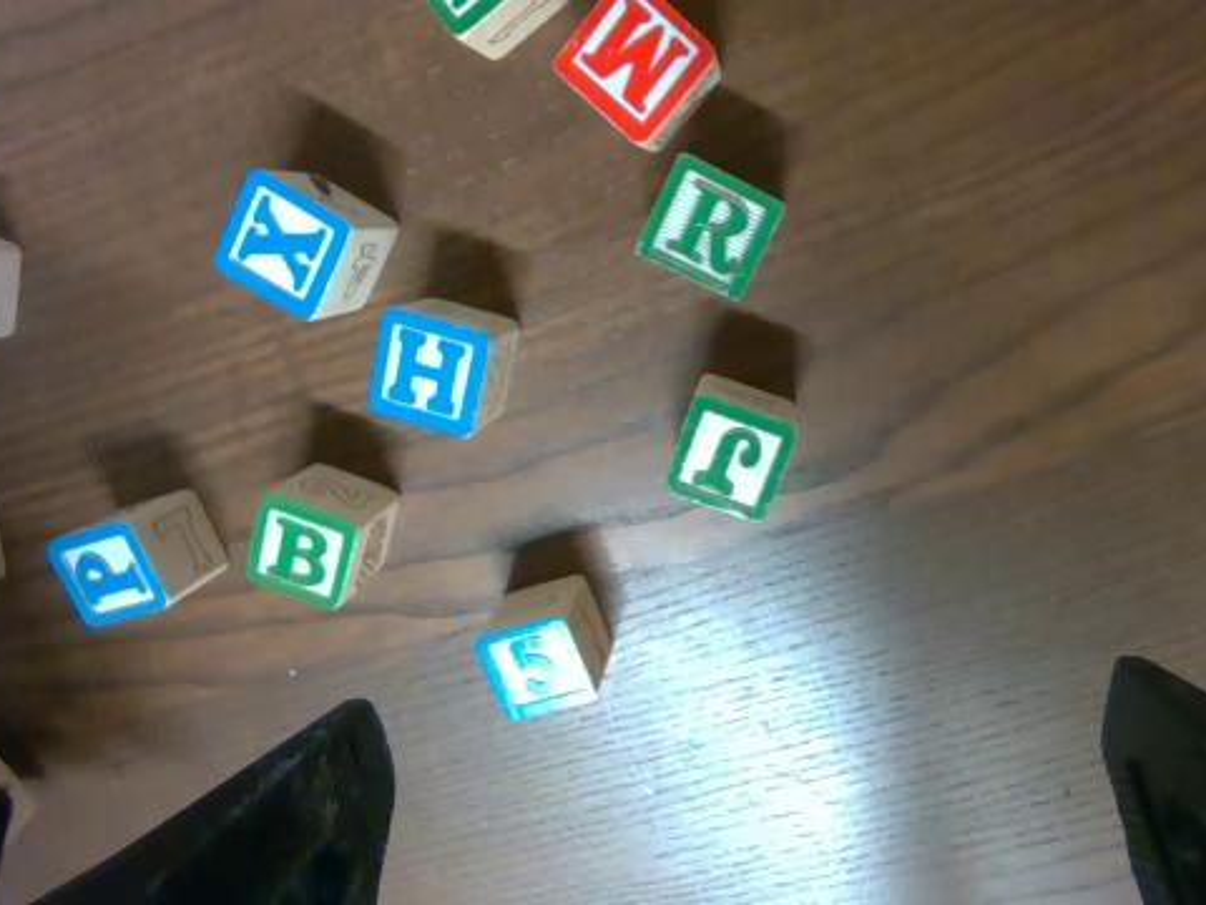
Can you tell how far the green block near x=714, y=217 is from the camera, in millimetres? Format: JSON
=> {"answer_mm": 209}
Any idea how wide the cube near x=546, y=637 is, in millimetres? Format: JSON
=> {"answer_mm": 41}
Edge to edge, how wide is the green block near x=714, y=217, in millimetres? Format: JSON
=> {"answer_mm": 30}
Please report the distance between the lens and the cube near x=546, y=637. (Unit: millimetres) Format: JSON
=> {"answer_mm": 244}
